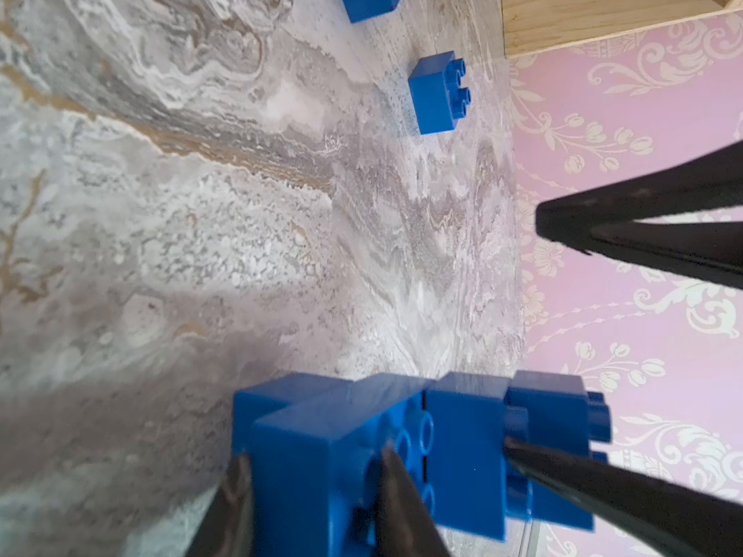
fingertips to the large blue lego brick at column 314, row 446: 1.5 cm
